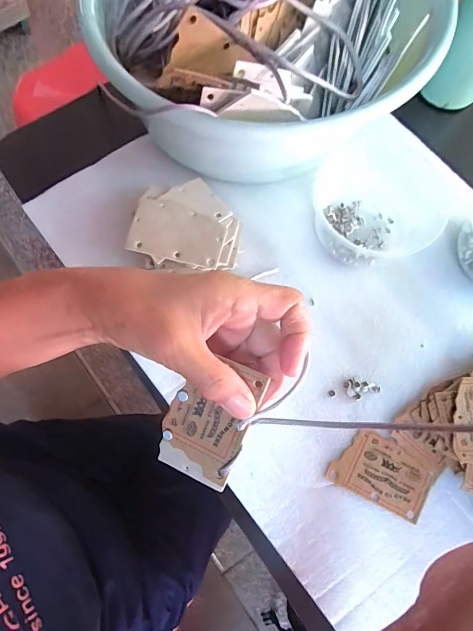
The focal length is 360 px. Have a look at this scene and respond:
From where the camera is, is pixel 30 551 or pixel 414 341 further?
pixel 414 341

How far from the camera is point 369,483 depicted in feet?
0.947

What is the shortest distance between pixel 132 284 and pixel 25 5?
2002 mm

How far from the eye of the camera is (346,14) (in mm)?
390

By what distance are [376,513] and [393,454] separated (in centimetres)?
5.1

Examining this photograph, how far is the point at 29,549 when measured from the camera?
0.229 metres

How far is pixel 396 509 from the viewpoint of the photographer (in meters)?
0.281

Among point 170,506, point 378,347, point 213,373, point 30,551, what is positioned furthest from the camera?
point 170,506

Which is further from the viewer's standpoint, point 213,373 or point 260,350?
point 260,350

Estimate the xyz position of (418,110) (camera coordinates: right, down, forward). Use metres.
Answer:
(0.192, -0.206, 0.500)

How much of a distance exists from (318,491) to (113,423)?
1.046ft

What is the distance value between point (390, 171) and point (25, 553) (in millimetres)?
478

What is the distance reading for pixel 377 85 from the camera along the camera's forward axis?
14.58 inches

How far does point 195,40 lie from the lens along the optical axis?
1.050ft

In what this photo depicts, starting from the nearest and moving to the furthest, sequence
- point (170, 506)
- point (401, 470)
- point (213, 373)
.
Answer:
1. point (213, 373)
2. point (401, 470)
3. point (170, 506)

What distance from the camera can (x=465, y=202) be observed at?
414 millimetres

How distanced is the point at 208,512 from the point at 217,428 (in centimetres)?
25.1

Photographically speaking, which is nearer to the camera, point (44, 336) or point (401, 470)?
point (44, 336)

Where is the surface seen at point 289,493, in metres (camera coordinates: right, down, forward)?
(0.042, 0.150, 0.277)

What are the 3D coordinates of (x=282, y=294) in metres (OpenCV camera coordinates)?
(0.024, -0.006, 0.223)

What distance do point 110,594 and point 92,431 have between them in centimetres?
21.7

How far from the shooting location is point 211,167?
373 millimetres

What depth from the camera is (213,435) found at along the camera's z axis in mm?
226
